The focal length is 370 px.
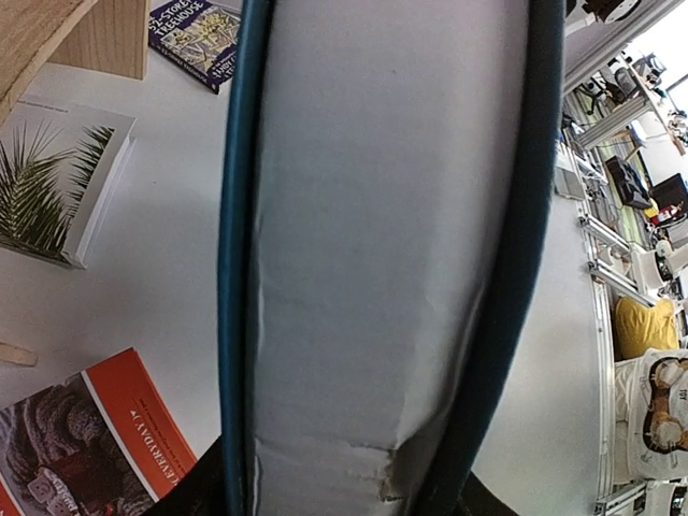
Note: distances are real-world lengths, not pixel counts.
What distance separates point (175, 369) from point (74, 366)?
0.107 metres

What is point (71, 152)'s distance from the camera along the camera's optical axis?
12.30 inches

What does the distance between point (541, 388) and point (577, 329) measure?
0.184 meters

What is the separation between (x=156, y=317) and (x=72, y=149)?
204 mm

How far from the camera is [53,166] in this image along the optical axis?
299 mm

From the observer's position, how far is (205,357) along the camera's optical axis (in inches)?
13.62

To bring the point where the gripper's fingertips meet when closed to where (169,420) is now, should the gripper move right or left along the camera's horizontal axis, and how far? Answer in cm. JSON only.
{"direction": "left", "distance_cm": 14.4}

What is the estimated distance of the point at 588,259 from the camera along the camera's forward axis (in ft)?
2.306

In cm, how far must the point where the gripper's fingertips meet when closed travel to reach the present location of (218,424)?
28.6

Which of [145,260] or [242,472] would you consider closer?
[242,472]

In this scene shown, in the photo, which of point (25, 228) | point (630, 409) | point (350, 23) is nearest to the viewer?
point (350, 23)

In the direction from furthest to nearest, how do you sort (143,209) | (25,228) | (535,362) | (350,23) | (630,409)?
(630,409) > (535,362) > (143,209) > (25,228) > (350,23)

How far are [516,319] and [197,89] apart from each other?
0.513m

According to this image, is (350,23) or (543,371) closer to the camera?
(350,23)

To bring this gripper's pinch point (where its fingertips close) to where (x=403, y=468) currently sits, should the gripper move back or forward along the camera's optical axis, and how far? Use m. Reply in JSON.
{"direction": "back", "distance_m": 0.036}

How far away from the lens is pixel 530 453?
45.9 centimetres

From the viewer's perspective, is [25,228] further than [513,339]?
Yes

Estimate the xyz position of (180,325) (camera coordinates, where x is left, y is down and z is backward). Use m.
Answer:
(0.157, 0.075, -0.346)

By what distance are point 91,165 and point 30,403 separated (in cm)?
24.3

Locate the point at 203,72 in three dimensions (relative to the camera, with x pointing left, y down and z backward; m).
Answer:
(0.180, -0.247, -0.442)

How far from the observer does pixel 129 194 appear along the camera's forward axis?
0.367 meters

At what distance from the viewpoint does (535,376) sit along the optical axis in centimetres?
51.2

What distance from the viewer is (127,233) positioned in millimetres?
353

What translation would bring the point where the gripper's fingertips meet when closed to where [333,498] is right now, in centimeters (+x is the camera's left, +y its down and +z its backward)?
(0.0, -0.6, 3.4)

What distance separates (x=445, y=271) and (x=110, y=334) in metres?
0.363

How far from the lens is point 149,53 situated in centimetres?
44.0

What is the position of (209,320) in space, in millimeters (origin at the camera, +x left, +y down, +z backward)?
(130, 71, -361)
